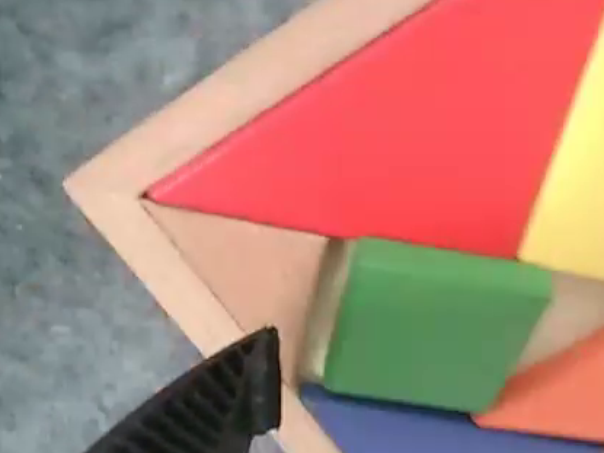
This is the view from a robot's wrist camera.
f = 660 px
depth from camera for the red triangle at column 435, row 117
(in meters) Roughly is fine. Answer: It's 0.12 m away.
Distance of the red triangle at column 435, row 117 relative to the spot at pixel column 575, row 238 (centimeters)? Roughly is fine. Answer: I get 4 cm.
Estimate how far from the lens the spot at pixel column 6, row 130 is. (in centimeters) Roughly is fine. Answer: That's 13 cm.
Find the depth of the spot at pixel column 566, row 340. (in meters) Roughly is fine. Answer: Looks like 0.14 m.
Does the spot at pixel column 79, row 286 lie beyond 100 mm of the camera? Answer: yes
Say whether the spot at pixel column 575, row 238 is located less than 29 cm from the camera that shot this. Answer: yes
